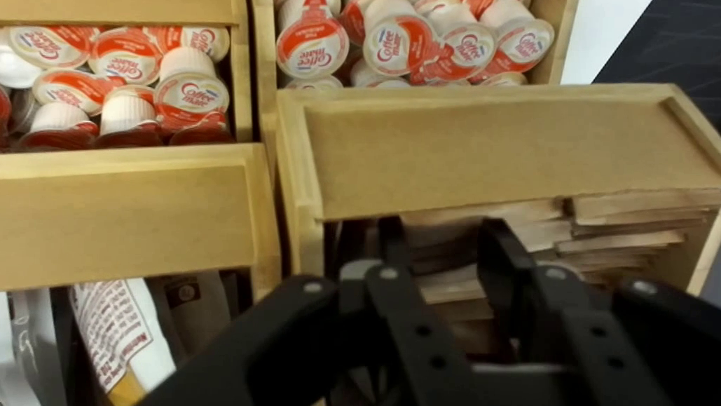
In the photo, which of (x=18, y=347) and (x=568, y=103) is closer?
(x=18, y=347)

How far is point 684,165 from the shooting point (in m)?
0.185

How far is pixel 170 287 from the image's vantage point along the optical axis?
0.210 metres

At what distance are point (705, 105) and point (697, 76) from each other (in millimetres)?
202

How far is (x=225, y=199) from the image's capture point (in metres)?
0.177

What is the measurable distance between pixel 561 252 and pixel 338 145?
0.306 feet

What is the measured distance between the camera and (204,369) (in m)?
0.091

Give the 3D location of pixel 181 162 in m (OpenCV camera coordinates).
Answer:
(-0.064, -0.014, 0.181)

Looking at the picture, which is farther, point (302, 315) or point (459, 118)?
point (459, 118)

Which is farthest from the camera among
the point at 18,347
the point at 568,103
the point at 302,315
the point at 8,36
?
the point at 8,36

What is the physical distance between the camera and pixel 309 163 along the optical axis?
0.159m

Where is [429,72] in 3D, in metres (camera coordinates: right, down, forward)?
(0.034, -0.065, 0.258)

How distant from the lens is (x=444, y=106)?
18.8 centimetres

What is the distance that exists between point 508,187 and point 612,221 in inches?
1.78

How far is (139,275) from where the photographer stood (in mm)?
155

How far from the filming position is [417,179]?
0.166m

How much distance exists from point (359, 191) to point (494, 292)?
5.1 cm

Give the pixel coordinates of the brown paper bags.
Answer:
[637,238]

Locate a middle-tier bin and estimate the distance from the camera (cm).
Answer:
(511, 147), 18.0 cm
